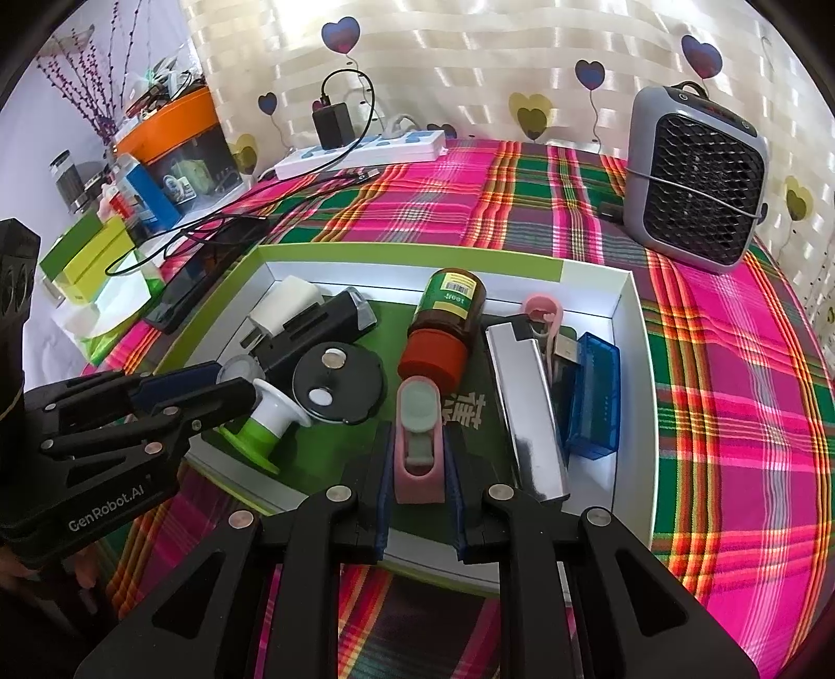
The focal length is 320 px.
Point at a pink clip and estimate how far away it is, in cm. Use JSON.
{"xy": [413, 489], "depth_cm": 10.3}
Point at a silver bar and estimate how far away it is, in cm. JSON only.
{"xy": [520, 378], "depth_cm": 12.0}
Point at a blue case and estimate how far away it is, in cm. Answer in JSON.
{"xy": [595, 409], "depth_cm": 11.1}
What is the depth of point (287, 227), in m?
0.29
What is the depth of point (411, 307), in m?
0.18
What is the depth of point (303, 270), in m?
0.21
